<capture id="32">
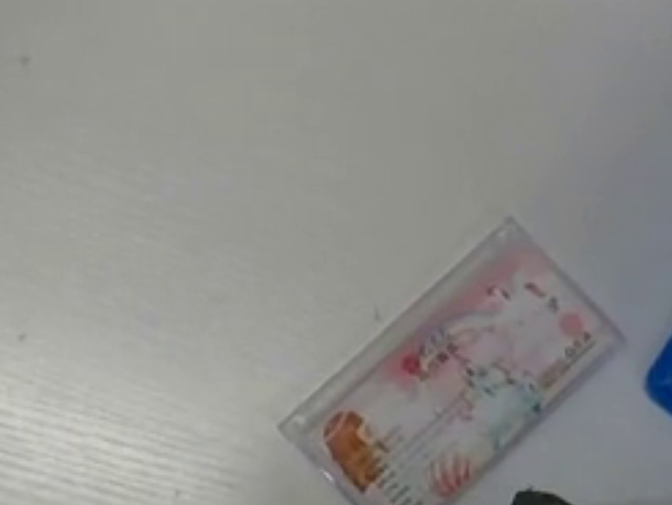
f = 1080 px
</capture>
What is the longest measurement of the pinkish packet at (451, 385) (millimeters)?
~113 mm

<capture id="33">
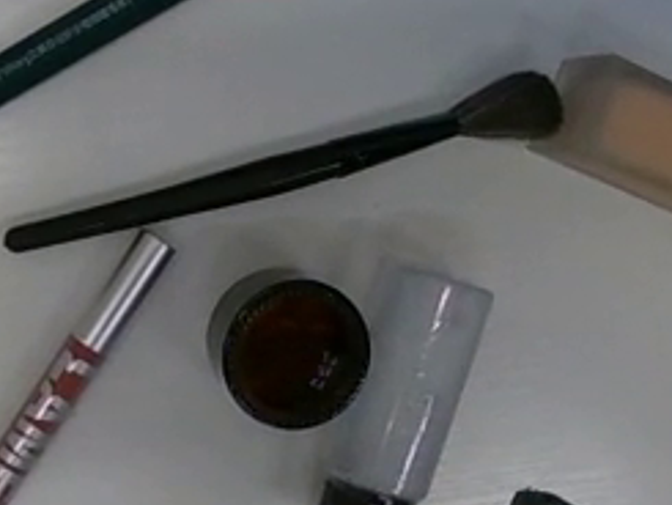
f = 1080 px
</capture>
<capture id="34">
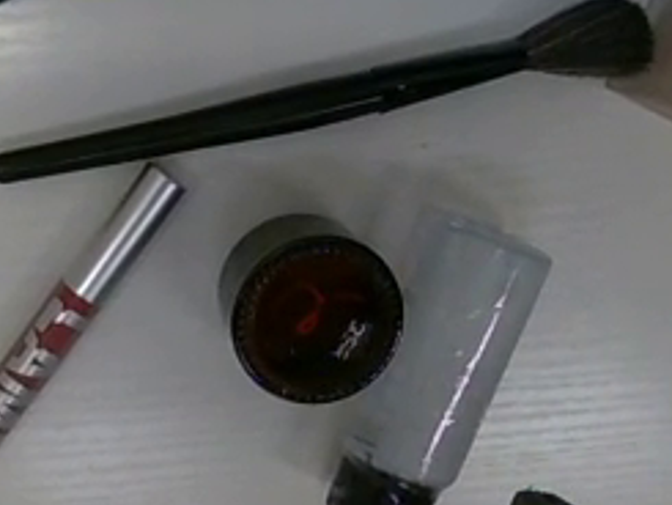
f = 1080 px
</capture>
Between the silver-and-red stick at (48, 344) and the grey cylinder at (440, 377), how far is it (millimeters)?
~105 mm

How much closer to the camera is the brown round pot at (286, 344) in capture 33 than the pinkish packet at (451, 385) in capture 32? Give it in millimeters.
68 mm

